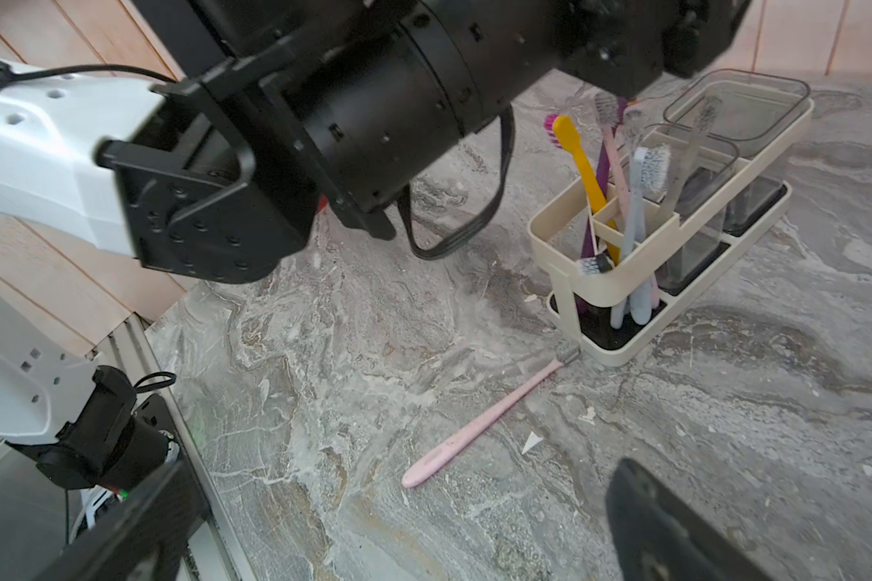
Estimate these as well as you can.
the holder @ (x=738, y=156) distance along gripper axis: 248 millimeters
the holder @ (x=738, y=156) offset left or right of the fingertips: 245 millimeters to the right
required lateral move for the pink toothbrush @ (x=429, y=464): right
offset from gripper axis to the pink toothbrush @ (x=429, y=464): 21 millimeters to the right; 235 millimeters down
